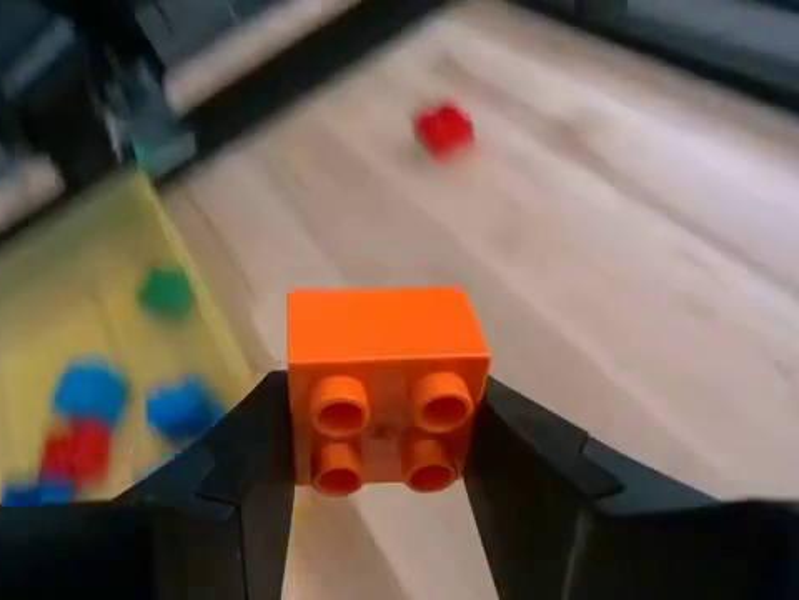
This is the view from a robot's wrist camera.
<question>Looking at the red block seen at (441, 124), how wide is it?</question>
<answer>0.037 m</answer>
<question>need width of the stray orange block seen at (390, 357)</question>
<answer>0.031 m</answer>
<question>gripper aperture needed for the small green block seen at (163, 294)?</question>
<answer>0.038 m</answer>
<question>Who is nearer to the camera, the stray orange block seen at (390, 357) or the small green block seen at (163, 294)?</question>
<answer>the stray orange block</answer>
